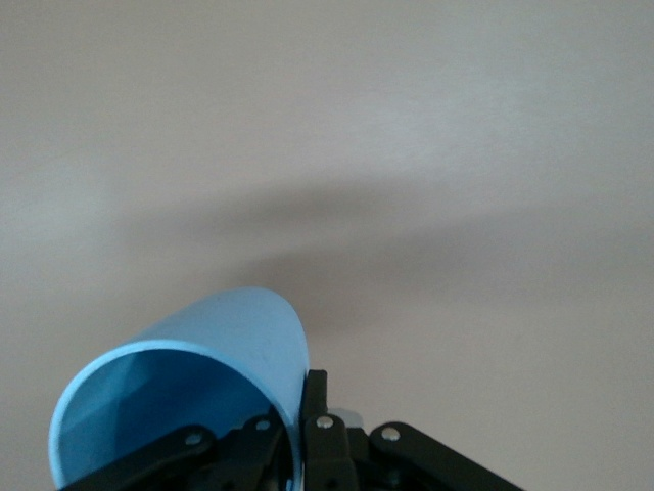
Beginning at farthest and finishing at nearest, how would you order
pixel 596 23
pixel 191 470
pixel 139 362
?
pixel 596 23
pixel 139 362
pixel 191 470

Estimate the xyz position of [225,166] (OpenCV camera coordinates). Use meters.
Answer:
(-0.087, -0.068, 0.330)

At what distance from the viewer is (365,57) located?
30.3 centimetres

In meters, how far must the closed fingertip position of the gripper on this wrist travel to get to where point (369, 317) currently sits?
0.186

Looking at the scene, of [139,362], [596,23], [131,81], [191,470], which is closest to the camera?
[191,470]

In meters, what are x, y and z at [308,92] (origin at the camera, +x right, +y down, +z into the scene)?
(-0.017, -0.122, 0.312)

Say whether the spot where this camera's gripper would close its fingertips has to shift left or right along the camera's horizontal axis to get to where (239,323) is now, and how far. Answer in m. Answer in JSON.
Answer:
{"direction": "left", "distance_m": 0.022}

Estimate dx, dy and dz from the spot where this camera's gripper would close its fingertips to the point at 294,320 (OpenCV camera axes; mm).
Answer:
(-12, -12, 96)

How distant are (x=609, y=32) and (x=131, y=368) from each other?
1.210 feet

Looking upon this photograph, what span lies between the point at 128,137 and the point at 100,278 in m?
0.132

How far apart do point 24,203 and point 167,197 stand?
137 millimetres

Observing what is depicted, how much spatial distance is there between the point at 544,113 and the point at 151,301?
36.5 centimetres

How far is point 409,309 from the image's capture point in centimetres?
34.0

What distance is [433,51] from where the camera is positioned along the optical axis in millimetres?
297

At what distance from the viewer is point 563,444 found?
0.350m

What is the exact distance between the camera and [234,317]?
15.1 centimetres

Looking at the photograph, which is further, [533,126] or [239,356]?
[533,126]

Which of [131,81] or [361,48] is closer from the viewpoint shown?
[361,48]

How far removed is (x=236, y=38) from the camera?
0.309 meters

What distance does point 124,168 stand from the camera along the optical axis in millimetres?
339

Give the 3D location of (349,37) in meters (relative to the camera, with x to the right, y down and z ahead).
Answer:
(0.016, -0.160, 0.301)

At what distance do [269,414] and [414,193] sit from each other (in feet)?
0.773

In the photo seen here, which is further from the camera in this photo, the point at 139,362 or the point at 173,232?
the point at 173,232

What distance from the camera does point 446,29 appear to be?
11.55 inches

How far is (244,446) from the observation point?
0.350ft

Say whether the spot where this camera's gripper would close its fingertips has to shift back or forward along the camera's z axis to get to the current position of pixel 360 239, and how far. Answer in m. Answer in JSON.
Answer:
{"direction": "forward", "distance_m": 0.168}

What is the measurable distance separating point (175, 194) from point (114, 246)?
0.076m
